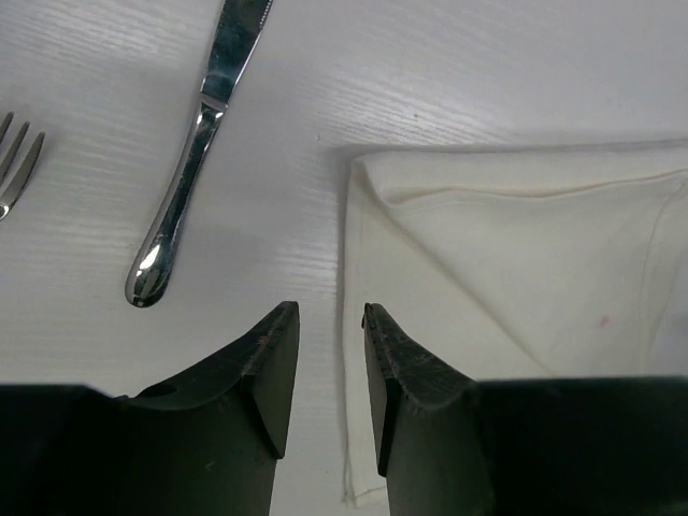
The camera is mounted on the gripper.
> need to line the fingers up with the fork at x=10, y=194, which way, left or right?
left
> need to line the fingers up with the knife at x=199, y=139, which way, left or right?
left
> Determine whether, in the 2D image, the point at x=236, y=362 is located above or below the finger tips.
Below.
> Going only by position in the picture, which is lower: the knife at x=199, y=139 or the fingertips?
The fingertips.
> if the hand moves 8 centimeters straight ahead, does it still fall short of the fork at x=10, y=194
No.
